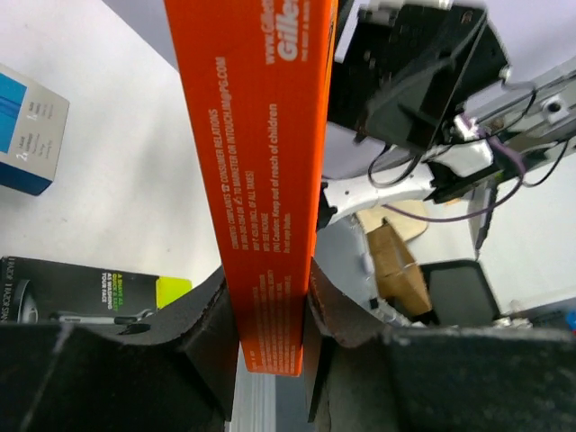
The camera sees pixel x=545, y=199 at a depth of 230 centimetres.
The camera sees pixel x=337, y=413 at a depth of 6 centimetres.
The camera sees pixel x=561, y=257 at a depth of 207 centimetres.
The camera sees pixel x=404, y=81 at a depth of 21 centimetres.
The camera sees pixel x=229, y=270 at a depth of 10 centimetres.
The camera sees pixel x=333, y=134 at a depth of 86 centimetres.
